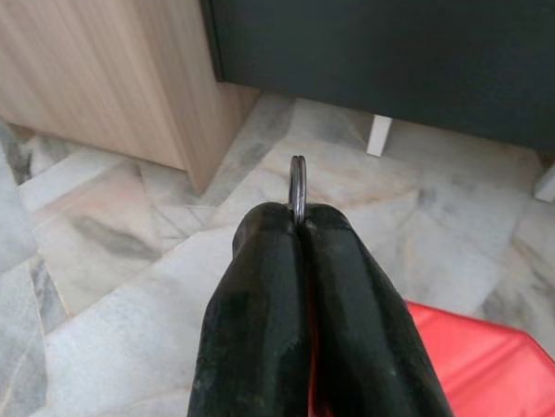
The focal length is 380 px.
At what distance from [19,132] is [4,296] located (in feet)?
1.499

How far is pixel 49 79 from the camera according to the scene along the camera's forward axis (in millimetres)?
744

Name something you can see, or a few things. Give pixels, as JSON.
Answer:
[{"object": "thin metal key ring", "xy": [297, 185]}]

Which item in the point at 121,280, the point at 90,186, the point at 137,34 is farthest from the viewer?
the point at 90,186

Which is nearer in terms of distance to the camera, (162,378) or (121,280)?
(162,378)

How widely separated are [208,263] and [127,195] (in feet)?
0.942

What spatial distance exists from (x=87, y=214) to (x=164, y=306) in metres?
0.319

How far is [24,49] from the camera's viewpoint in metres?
0.693

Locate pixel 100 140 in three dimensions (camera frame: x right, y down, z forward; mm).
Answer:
(-415, -158, 872)

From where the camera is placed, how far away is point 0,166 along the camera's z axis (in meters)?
0.992

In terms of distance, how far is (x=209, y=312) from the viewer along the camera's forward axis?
0.217 ft

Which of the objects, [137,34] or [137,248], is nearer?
[137,34]

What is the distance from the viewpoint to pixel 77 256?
2.758ft

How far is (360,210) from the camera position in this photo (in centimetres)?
87.5

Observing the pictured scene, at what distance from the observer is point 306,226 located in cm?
8.1

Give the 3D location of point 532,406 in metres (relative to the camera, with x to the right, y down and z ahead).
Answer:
(0.177, 0.138, 0.264)

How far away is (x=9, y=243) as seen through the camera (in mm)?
866

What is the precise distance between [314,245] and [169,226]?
84.1 cm
